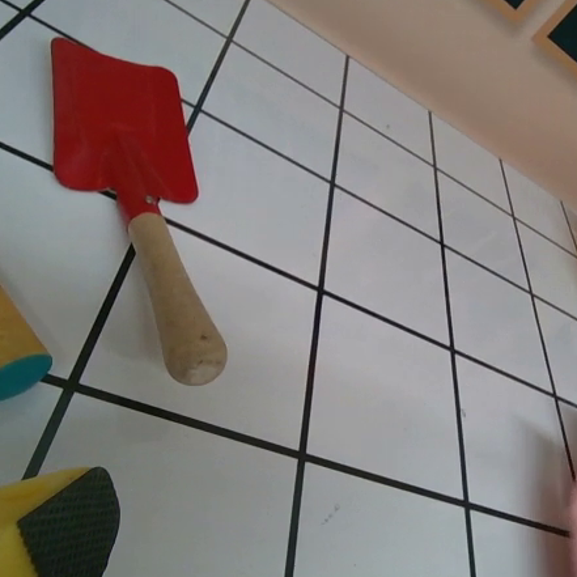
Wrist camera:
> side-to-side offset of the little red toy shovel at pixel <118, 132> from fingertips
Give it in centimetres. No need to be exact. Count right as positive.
-12
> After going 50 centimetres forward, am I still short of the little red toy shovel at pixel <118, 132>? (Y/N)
N
